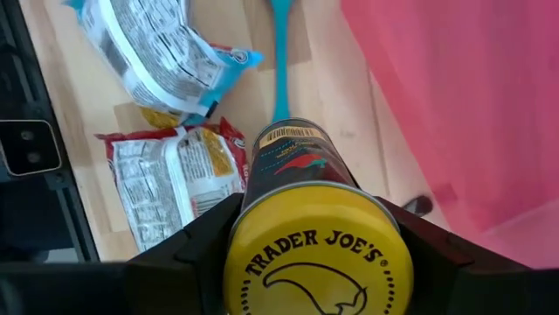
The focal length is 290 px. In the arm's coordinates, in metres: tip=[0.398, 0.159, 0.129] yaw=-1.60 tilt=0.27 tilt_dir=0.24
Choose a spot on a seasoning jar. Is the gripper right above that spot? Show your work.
Seasoning jar: at (301, 220)
Spot straight below the gripper: (307, 207)
Offset right in the image ≈ -0.003 m
Offset up in the image ≈ 0.009 m, ignoring height (the point only appears below the landing spot because of the viewpoint)
Image right, in the arm's axes = (cos(yaw), sin(yaw)) = (cos(-1.60), sin(-1.60)) = (-0.029, -1.000)
Image up, in the arm's axes = (-sin(yaw), cos(yaw)) = (1.000, -0.029)
Move = offset right × image right + offset up × image up = -0.003 × (-0.029, -1.000) + 0.009 × (1.000, -0.029) = (0.009, 0.003) m
New position = tip + move = (0.398, 0.159) + (0.009, 0.003) = (0.407, 0.162) m
Distance to move = √(0.009² + 0.003²) = 0.009 m
Lined up (within 0.02 m)? 0.009 < 0.02, so yes
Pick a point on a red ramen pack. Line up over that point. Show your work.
Red ramen pack: at (175, 178)
Spot straight below the gripper: (307, 207)
Offset right in the image ≈ -0.092 m
Offset up in the image ≈ -0.006 m, ignoring height (the point only appears above the landing spot because of the viewpoint)
Image right, in the arm's axes = (cos(yaw), sin(yaw)) = (cos(-1.60), sin(-1.60)) = (-0.029, -1.000)
Image up, in the arm's axes = (-sin(yaw), cos(yaw)) = (1.000, -0.029)
Move = offset right × image right + offset up × image up = -0.092 × (-0.029, -1.000) + (-0.006) × (1.000, -0.029) = (-0.003, 0.092) m
New position = tip + move = (0.398, 0.159) + (-0.003, 0.092) = (0.395, 0.251) m
Distance to move = √((-0.003)² + 0.092²) = 0.092 m
Lined up already (within 0.02 m)? 0.092 ≥ 0.02, so no
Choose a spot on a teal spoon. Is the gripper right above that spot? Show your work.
Teal spoon: at (281, 61)
Spot straight below the gripper: (307, 207)
Offset right in the image ≈ -0.019 m
Offset up in the image ≈ 0.084 m
Image right, in the arm's axes = (cos(yaw), sin(yaw)) = (cos(-1.60), sin(-1.60)) = (-0.029, -1.000)
Image up, in the arm's axes = (-sin(yaw), cos(yaw)) = (1.000, -0.029)
Move = offset right × image right + offset up × image up = -0.019 × (-0.029, -1.000) + 0.084 × (1.000, -0.029) = (0.085, 0.017) m
New position = tip + move = (0.398, 0.159) + (0.085, 0.017) = (0.483, 0.176) m
Distance to move = √(0.085² + 0.017²) = 0.087 m
Lined up (within 0.02 m)? 0.087 ≥ 0.02, so no
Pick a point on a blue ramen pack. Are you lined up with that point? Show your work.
Blue ramen pack: at (144, 44)
Spot straight below the gripper: (307, 207)
Offset right in the image ≈ -0.101 m
Offset up in the image ≈ 0.083 m
Image right, in the arm's axes = (cos(yaw), sin(yaw)) = (cos(-1.60), sin(-1.60)) = (-0.029, -1.000)
Image up, in the arm's axes = (-sin(yaw), cos(yaw)) = (1.000, -0.029)
Move = offset right × image right + offset up × image up = -0.101 × (-0.029, -1.000) + 0.083 × (1.000, -0.029) = (0.086, 0.099) m
New position = tip + move = (0.398, 0.159) + (0.086, 0.099) = (0.484, 0.258) m
Distance to move = √(0.086² + 0.099²) = 0.131 m
Lined up (within 0.02 m)? 0.131 ≥ 0.02, so no
